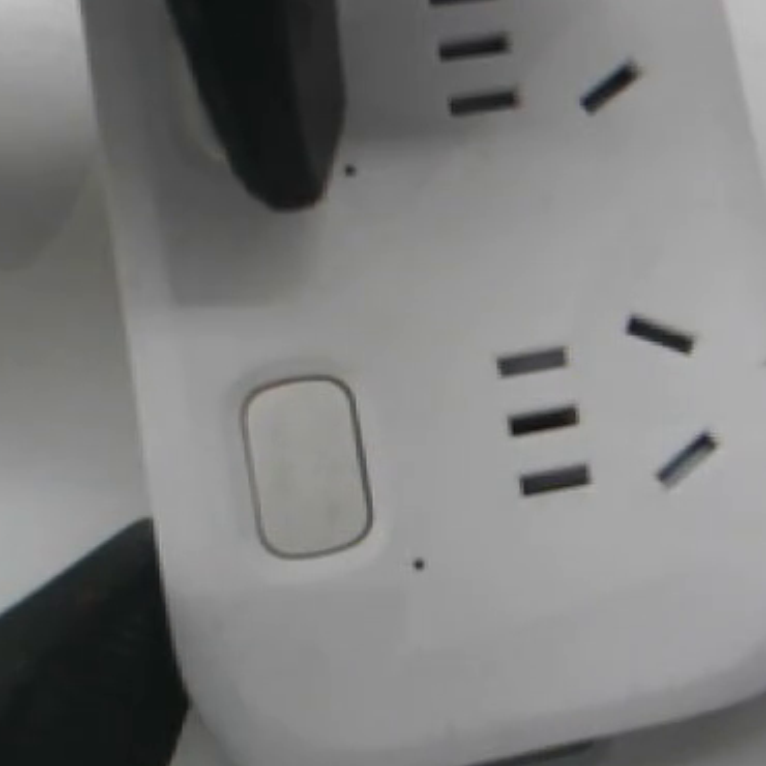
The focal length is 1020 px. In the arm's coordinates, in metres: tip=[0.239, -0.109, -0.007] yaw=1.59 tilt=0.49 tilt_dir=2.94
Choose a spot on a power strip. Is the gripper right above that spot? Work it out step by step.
Power strip: at (485, 464)
Spot straight below the gripper: (507, 637)
Error right in the image ≈ -0.006 m
Error up in the image ≈ 0.019 m
Image right, in the arm's axes = (cos(yaw), sin(yaw)) = (cos(1.59), sin(1.59)) = (-0.019, 1.000)
Image up, in the arm's axes = (-sin(yaw), cos(yaw)) = (-1.000, -0.019)
Move = error right · image right + error up · image up = -0.006 · (-0.019, 1.000) + 0.019 · (-1.000, -0.019) = (-0.019, -0.006) m
New position = tip + move = (0.239, -0.109) + (-0.019, -0.006) = (0.220, -0.115) m
Length of the move = √((-0.019)² + (-0.006)²) = 0.01992 m
Lined up (within 0.02 m)? 0.01992 < 0.02, so yes
